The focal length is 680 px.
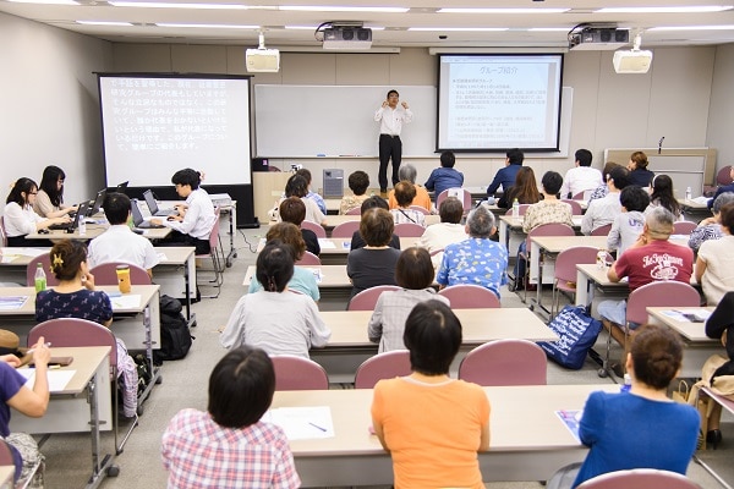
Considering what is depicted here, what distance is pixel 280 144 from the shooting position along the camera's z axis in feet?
38.9

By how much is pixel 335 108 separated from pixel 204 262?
4.35 metres

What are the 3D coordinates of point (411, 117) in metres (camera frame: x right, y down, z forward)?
(0.77, -2.20, 11.85)

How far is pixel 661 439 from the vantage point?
7.39 ft

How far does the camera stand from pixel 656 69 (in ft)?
40.4

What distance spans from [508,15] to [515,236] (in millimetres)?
2542

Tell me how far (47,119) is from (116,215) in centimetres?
417

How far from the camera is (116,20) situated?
26.8 feet

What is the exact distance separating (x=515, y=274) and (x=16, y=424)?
5.44 m

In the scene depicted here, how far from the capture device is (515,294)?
292 inches

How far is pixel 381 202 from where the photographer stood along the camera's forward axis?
6059mm

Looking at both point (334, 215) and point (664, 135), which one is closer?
point (334, 215)

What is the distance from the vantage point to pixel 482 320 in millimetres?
3945

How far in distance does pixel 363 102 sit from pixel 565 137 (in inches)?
144

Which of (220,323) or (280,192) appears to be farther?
(280,192)

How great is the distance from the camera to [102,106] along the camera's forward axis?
9875mm

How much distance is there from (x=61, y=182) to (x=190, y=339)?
2990 millimetres

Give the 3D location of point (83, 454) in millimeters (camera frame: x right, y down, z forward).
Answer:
(-1663, 1232, 4012)

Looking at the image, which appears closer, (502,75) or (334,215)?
(334,215)

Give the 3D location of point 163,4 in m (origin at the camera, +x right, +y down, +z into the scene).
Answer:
(-2.02, -2.38, 6.78)

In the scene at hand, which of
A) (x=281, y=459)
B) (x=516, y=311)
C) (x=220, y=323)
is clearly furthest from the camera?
(x=220, y=323)

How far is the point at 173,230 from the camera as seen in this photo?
283 inches

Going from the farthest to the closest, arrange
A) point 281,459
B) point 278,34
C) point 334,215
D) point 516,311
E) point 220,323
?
point 278,34 → point 334,215 → point 220,323 → point 516,311 → point 281,459
